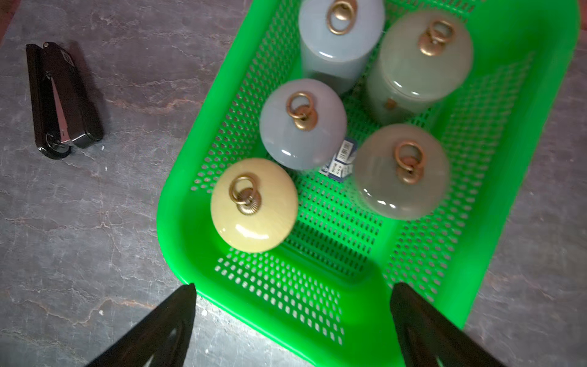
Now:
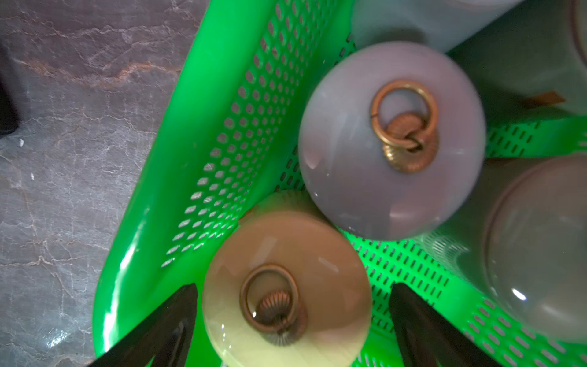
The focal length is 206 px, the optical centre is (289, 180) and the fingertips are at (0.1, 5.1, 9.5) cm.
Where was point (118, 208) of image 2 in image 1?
[157, 187]
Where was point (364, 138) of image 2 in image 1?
[285, 117]
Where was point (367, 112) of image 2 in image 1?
[285, 106]
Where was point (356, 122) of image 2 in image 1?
[281, 111]
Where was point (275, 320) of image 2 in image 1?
[245, 199]
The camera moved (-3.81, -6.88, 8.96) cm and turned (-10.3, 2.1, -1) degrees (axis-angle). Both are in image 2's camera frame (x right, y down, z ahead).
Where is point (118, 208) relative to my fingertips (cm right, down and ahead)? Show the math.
In image 1: (157, 187)
Lens distortion: small
Corrected for the turn = (157, 187) rotated by (10.3, -2.1, 1) degrees = (145, 147)
Disparity in y = 147 − 208 = -61 px
Pixels from centre = 147 − 180 = -33 px
Depth = (focal length × move down − pixels from centre × move ahead) / disparity = (206 × (-6.88) − (-33) × 8.96) / (-61) = (-1417.28 − (-295.68)) / (-61) = -1121.6 / (-61) = 18.4 cm
Right of the camera = (x − centre x) × depth / focal length = (118 − 289) × 18.4 / 206 = -15.3 cm
Down from the camera = (y − centre y) × depth / focal length = (208 − 180) × 18.4 / 206 = 2.5 cm
From the fingertips = (right, down, depth) − fingertips = (-15.3, 2.5, 18.4) − (0.1, 5.1, 9.5) = (-15.4, -2.6, 8.9) cm
Would closing now pinch that exact spot? no
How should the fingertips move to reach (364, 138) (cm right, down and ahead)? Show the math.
In image 1: (285, 117)
Lens distortion: small
Corrected for the turn = (285, 117) rotated by (10.3, -2.1, 1) degrees = (278, 73)
Disparity in x = 278 − 364 = -86 px
Pixels from centre = 278 − 289 = -11 px
Depth = (focal length × move right − pixels from centre × move ahead) / disparity = (206 × (-3.81) − (-11) × 8.96) / (-86) = (-784.86 − (-98.56)) / (-86) = -686.3 / (-86) = 8.0 cm
Right of the camera = (x − centre x) × depth / focal length = (364 − 289) × 8.0 / 206 = 2.9 cm
Down from the camera = (y − centre y) × depth / focal length = (138 − 180) × 8.0 / 206 = -1.6 cm
From the fingertips = (right, down, depth) − fingertips = (2.9, -1.6, 8.0) − (0.1, 5.1, 9.5) = (2.8, -6.7, -1.5) cm
Would closing now pinch that exact spot? no
